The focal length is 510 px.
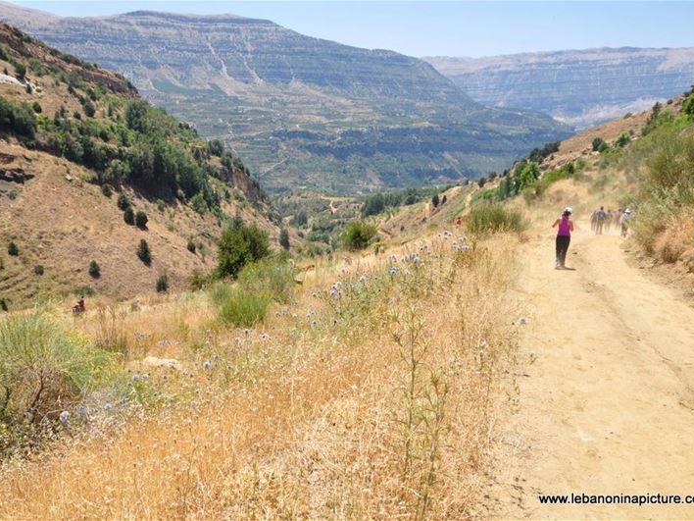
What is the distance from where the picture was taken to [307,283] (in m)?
12.8

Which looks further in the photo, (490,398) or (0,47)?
(0,47)

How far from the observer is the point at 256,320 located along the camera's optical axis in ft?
27.7

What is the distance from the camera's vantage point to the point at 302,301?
10.2 metres

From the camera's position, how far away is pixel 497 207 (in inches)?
647

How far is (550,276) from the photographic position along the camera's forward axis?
10.8 m

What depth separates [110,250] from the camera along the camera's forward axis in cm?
5463

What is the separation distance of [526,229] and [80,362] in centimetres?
1579

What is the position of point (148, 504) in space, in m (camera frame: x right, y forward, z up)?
(-1.07, 2.73, -1.32)

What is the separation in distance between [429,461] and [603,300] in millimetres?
6827

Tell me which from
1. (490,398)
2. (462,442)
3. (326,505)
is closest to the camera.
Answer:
(326,505)

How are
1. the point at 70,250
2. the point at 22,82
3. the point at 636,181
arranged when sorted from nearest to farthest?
the point at 636,181 → the point at 70,250 → the point at 22,82

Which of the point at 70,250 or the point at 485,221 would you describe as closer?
the point at 485,221

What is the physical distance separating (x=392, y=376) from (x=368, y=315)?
1687mm

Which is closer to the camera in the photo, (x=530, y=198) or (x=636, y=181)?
(x=636, y=181)

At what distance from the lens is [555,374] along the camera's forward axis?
5372 mm

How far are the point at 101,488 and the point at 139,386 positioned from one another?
2263 millimetres

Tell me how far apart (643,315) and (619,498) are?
16.9ft

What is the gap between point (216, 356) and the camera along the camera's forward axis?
17.5 feet

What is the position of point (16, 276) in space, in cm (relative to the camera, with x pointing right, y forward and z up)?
(-2987, 4530, -142)

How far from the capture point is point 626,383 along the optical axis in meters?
5.23

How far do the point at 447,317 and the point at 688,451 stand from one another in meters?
2.49

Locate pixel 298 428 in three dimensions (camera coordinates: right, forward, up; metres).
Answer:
(-0.35, 3.67, -1.21)
